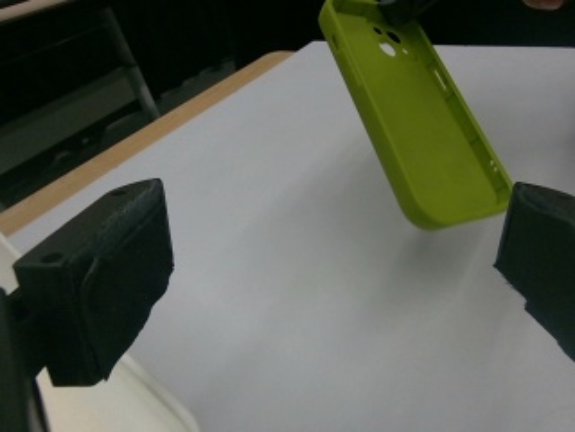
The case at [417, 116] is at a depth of 22.9 centimeters.
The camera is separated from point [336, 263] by 27.2 centimeters.
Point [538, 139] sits 33.6 centimeters from the camera.
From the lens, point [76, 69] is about 190.5 centimeters away.
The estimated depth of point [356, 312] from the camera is 23.9 centimeters.
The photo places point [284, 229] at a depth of 31.1 centimeters.
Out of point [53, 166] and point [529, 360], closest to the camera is point [529, 360].
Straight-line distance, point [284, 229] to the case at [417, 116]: 13.4 centimeters.
